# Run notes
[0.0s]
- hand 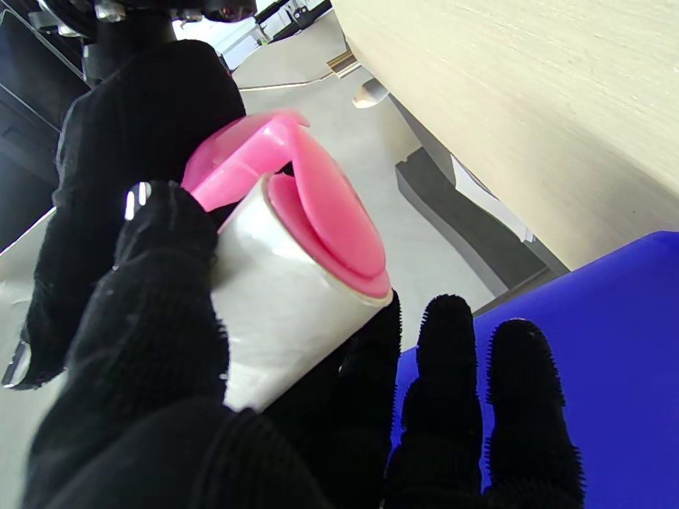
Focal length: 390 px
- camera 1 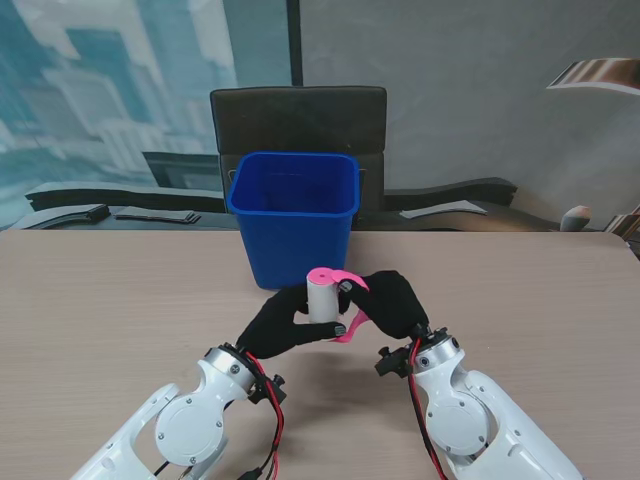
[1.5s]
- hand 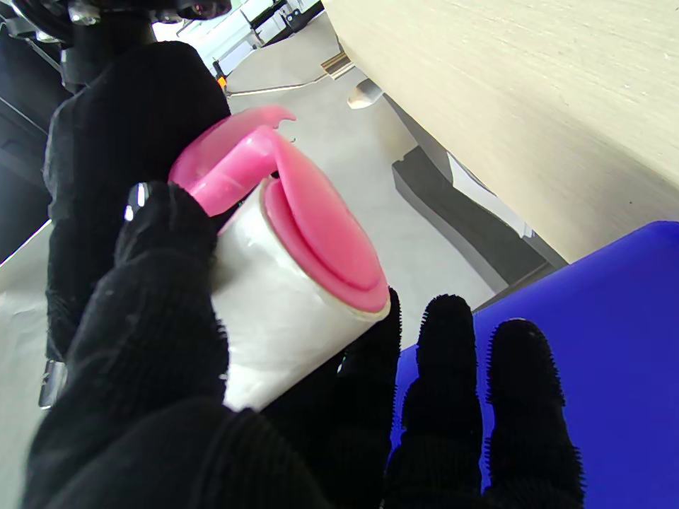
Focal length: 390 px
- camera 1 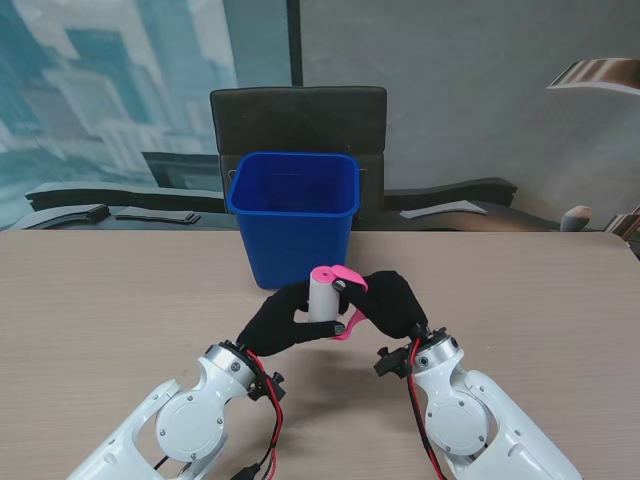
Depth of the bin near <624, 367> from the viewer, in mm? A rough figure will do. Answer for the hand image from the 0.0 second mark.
232 millimeters.
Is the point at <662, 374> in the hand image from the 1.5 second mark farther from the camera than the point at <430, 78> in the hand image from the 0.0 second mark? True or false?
False.
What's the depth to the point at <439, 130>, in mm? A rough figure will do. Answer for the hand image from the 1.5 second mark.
579 millimeters.
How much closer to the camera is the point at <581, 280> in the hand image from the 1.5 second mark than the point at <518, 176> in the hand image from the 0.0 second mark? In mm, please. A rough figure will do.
182 millimeters.
